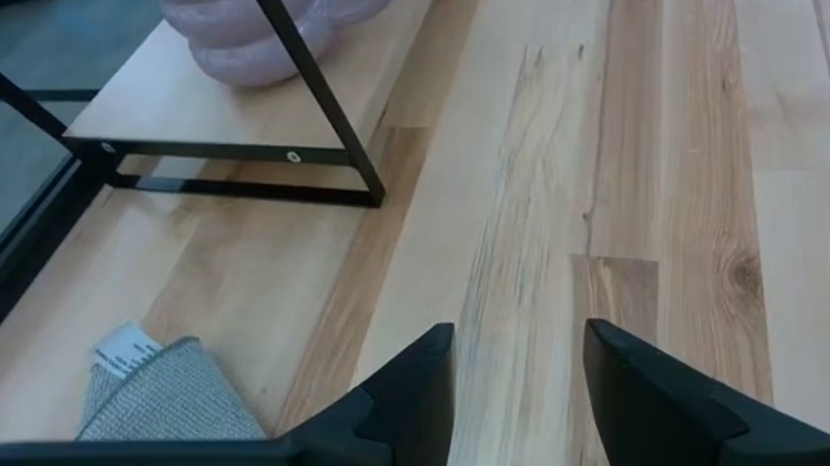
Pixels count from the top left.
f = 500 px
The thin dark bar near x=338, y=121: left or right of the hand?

left

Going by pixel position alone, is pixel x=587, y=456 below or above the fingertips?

below

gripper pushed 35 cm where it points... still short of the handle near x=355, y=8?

no

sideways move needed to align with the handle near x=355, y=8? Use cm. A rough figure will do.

left by 7

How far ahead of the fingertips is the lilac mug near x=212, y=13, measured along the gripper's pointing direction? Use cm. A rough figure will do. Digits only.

17

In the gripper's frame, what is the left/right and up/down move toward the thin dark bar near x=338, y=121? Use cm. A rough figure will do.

left by 7, up by 4

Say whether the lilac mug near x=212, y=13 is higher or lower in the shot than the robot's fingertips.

higher

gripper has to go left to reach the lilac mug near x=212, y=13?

yes

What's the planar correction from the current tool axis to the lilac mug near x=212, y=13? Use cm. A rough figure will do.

left by 14, up by 8

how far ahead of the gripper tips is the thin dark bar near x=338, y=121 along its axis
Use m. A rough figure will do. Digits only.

0.14

